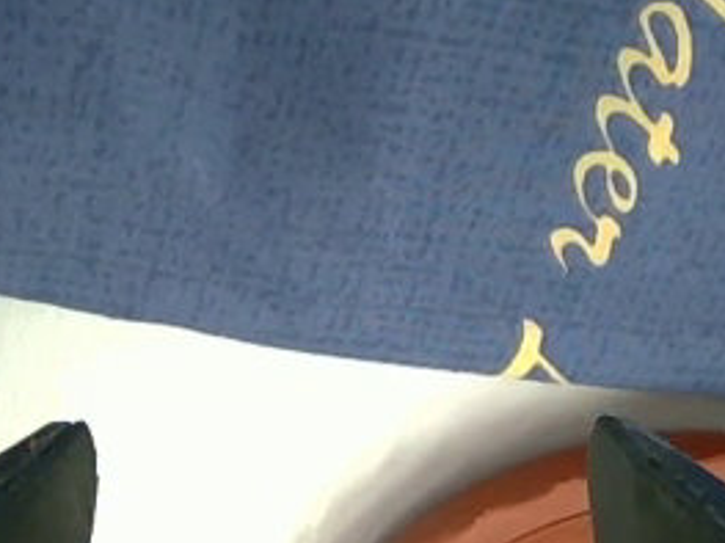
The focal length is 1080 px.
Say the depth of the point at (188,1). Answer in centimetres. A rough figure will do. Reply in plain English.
The point at (188,1) appears at a camera distance of 17 centimetres.
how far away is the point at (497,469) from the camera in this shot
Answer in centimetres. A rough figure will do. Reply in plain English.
In this image, the depth of the point at (497,469) is roughly 25 centimetres.
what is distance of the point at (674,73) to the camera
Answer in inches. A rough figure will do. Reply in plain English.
The camera sees the point at (674,73) at a depth of 8 inches.
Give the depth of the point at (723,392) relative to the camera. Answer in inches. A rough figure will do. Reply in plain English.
The camera sees the point at (723,392) at a depth of 9 inches.
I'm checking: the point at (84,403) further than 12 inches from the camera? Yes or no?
No
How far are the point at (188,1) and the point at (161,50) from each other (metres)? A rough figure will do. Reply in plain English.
A straight line from the point at (188,1) to the point at (161,50) would be 0.01 metres long.
